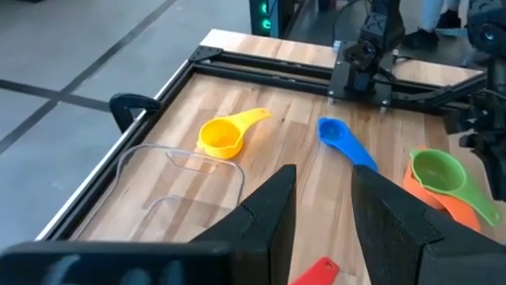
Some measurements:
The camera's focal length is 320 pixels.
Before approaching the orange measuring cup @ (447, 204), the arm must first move 7.7 inches to the right and 7.9 inches down.
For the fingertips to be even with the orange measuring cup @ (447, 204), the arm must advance 11.2 inches.
